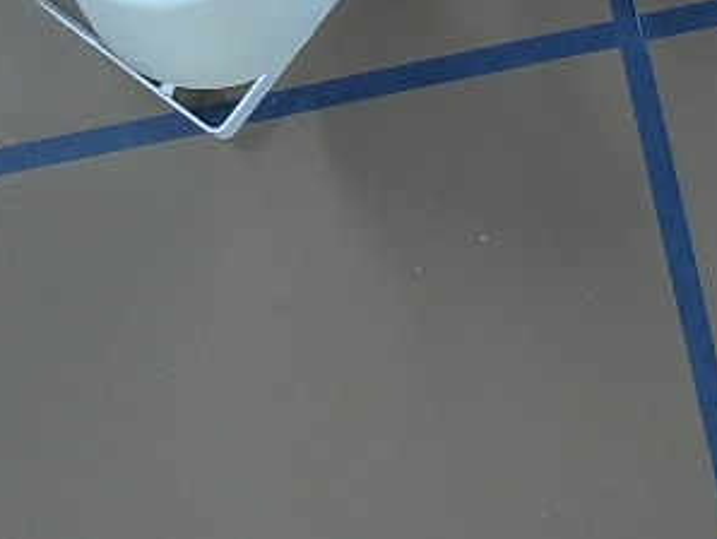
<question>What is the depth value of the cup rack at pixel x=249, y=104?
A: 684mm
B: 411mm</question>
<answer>B</answer>
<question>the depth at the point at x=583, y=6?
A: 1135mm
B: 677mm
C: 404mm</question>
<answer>C</answer>
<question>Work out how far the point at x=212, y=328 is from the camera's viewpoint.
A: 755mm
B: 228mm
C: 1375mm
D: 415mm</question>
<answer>D</answer>
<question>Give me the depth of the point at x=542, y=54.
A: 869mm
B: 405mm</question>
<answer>B</answer>
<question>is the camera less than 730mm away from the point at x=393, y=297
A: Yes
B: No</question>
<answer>A</answer>
